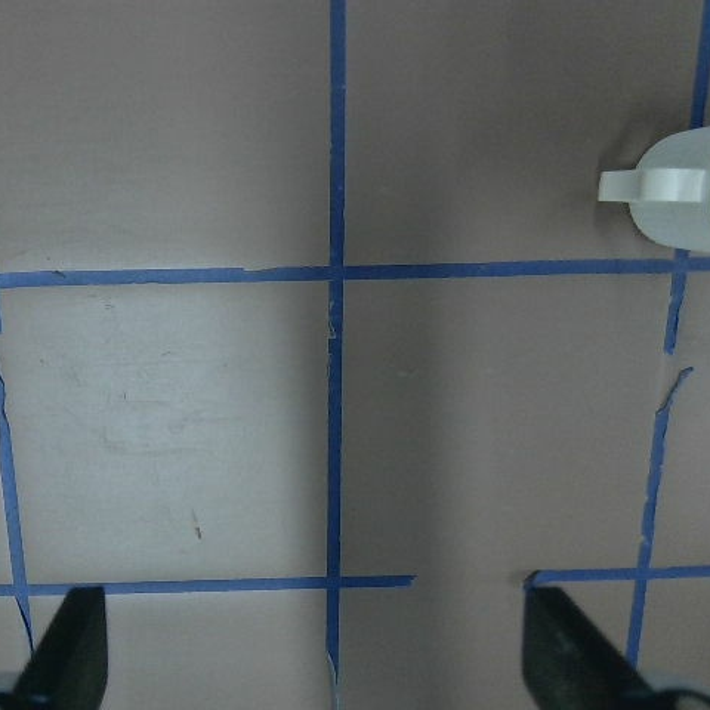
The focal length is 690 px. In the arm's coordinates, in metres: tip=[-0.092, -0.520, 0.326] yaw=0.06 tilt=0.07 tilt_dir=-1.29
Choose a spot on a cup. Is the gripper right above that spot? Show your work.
Cup: at (675, 191)
Where the gripper would land: (269, 352)
Gap right in the image ≈ 0.229 m
Gap up in the image ≈ 0.102 m
Image right, in the arm's axes = (cos(yaw), sin(yaw)) = (cos(0.06), sin(0.06)) = (0.998, 0.060)
Image up, in the arm's axes = (-sin(yaw), cos(yaw)) = (-0.060, 0.998)
Move = gap right * image right + gap up * image up = 0.229 * (0.998, 0.060) + 0.102 * (-0.060, 0.998) = (0.222, 0.116) m
New position = tip + move = (-0.092, -0.520) + (0.222, 0.116) = (0.130, -0.404) m
Length of the move = sqrt(0.222^2 + 0.116^2) = 0.250 m
Lined up (within 0.02 m)? 0.250 >= 0.02, so no
